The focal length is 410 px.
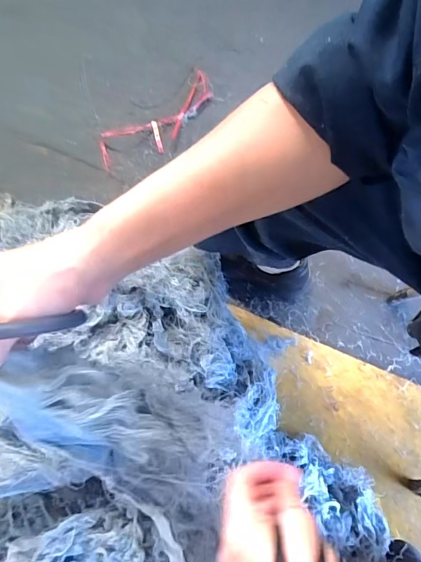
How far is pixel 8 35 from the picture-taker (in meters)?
1.13

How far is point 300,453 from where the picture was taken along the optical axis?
2.146 feet

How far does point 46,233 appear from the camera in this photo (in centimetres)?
66.1

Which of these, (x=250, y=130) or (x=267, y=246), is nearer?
(x=250, y=130)

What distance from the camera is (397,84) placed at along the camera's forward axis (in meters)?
0.23

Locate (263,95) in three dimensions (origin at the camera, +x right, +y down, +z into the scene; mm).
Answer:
(39, -134, 293)

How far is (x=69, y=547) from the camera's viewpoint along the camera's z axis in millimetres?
570

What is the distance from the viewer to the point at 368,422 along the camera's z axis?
2.370 ft

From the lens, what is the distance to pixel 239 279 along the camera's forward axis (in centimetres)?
80.2

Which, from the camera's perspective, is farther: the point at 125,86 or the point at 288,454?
the point at 125,86

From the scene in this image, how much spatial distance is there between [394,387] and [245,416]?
313mm

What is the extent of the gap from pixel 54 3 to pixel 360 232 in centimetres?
111.2

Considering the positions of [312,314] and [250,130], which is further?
[312,314]

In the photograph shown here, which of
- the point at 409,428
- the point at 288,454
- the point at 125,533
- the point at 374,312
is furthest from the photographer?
the point at 374,312

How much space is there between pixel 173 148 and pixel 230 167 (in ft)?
2.22

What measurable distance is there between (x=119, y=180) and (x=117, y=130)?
0.12 metres

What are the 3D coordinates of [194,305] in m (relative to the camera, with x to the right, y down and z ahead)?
(-0.023, 0.038, 0.644)

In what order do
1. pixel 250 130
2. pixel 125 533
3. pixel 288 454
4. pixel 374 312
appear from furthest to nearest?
pixel 374 312 → pixel 288 454 → pixel 125 533 → pixel 250 130

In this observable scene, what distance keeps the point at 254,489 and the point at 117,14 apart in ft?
3.68

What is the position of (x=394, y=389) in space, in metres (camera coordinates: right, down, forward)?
(0.335, 0.196, 0.738)

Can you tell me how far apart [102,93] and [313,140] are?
863 millimetres

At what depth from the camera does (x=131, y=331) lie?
64.4 cm

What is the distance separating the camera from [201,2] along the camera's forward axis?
107.3 cm
